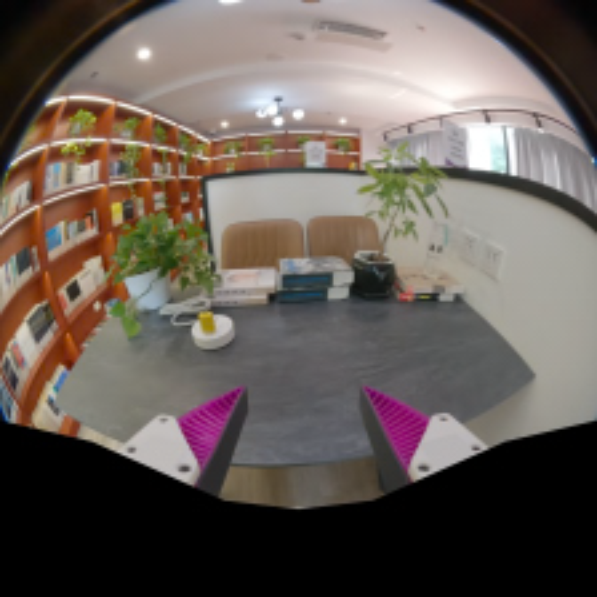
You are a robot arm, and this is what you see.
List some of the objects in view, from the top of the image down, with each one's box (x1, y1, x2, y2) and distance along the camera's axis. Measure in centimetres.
- green leafy plant: [155, 123, 168, 144], 195.4 cm
- green leafy plant: [259, 136, 275, 165], 408.3 cm
- green leafy plant: [333, 139, 352, 155], 413.2 cm
- green leafy plant: [107, 211, 219, 338], 49.9 cm
- brown chair: [306, 216, 381, 264], 121.5 cm
- brown chair: [221, 219, 304, 269], 111.0 cm
- black plant pot: [352, 251, 394, 298], 64.1 cm
- book: [280, 256, 354, 288], 65.0 cm
- white flower pot: [125, 269, 171, 312], 63.4 cm
- book: [213, 269, 277, 298], 68.9 cm
- book: [277, 285, 349, 304], 66.4 cm
- white cable: [160, 296, 211, 325], 60.7 cm
- yellow cylinder: [197, 312, 216, 333], 46.5 cm
- white round device: [192, 314, 235, 349], 50.0 cm

